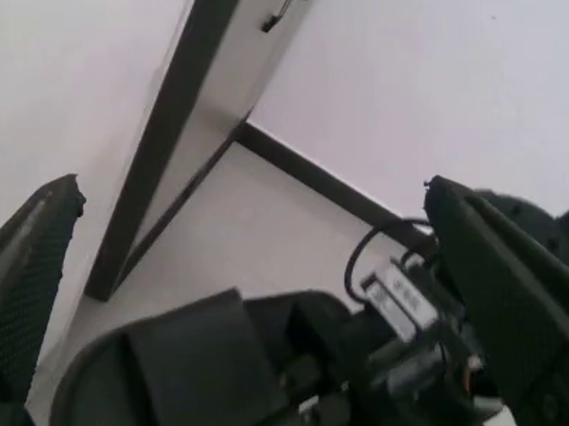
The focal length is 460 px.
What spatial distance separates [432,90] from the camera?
1.032m

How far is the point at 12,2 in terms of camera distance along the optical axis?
21.6 cm

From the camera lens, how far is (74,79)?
30.7 cm

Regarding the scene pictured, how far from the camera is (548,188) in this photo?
1102mm

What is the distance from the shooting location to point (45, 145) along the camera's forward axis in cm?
30.5

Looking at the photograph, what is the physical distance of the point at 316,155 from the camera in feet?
3.806

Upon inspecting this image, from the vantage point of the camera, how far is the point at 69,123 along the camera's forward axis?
327mm

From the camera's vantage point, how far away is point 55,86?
289 mm
